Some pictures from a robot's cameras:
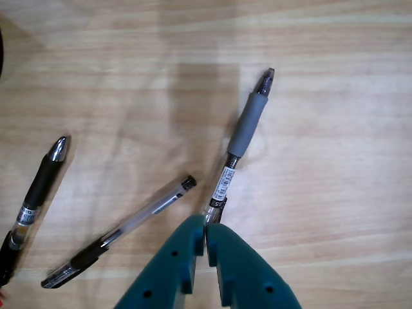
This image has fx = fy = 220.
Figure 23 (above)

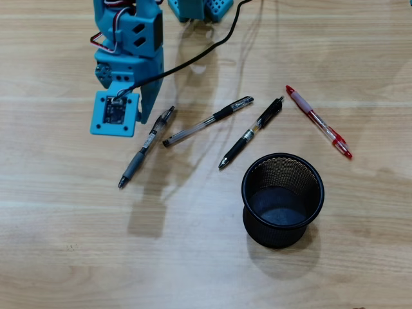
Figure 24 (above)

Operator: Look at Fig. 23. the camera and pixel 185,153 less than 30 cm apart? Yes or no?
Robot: yes
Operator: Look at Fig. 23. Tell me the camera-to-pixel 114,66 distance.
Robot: Somewhere near 14.0 cm.
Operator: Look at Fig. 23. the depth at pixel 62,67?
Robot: About 14.1 cm from the camera.
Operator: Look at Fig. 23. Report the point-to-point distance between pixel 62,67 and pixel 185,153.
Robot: Somewhere around 9.4 cm.
